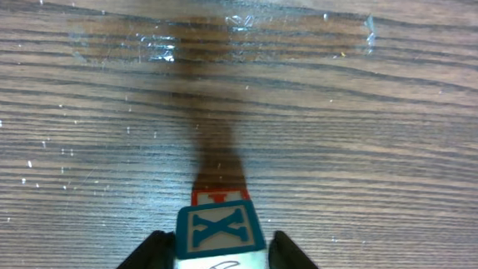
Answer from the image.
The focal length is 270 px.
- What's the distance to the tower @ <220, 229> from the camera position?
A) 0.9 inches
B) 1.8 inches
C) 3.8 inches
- C)
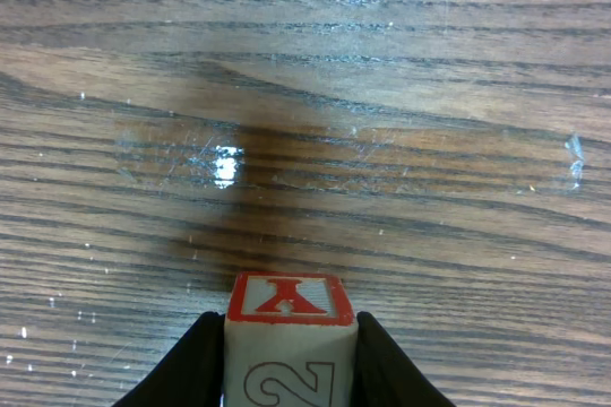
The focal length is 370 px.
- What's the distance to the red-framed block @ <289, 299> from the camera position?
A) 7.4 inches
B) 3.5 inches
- B)
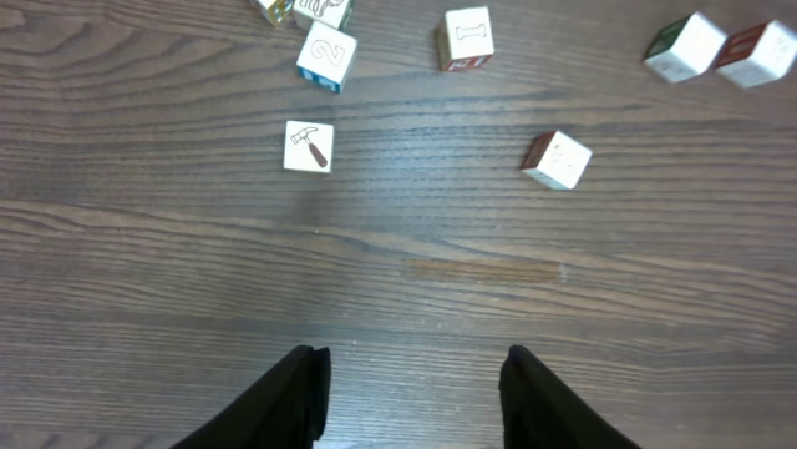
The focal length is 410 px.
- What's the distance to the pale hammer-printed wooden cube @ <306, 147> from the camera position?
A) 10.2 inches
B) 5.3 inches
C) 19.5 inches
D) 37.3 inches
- A)
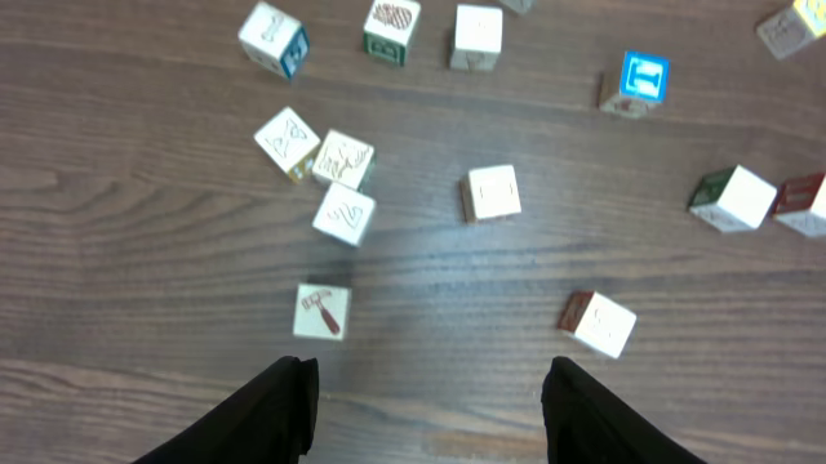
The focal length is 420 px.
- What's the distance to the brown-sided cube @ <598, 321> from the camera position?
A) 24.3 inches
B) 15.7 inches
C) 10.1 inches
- C)
